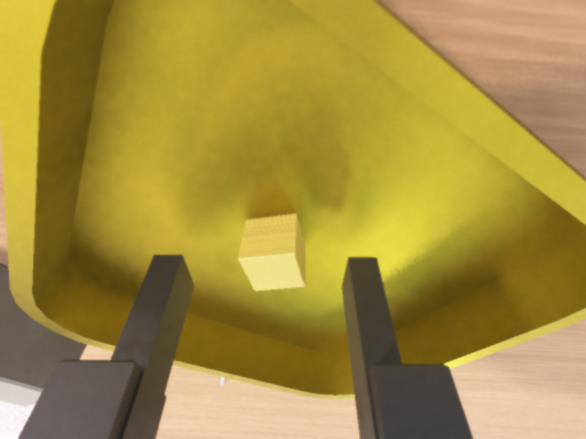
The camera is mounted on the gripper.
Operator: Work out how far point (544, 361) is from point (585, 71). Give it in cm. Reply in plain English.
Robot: Point (544, 361) and point (585, 71) sit about 22.6 centimeters from each other.
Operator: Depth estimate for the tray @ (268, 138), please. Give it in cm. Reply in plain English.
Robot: The distance between the camera and the tray @ (268, 138) comes out to 10.3 centimeters.
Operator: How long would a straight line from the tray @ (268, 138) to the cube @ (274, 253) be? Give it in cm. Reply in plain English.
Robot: In the real scene, the tray @ (268, 138) and the cube @ (274, 253) are separated by 4.0 centimeters, point to point.
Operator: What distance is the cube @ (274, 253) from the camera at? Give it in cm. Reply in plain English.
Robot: In camera coordinates, the cube @ (274, 253) has a depth of 11.2 centimeters.
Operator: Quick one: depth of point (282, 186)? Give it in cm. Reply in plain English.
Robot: The z-distance from the camera to point (282, 186) is 11.7 centimeters.
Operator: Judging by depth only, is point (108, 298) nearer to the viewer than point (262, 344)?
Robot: yes
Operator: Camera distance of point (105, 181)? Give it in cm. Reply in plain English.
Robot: The camera sees point (105, 181) at a depth of 11.7 centimeters.
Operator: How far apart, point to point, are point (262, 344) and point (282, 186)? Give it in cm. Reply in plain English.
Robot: Measured in 3D, the distance from point (262, 344) to point (282, 186) is 12.7 centimeters.
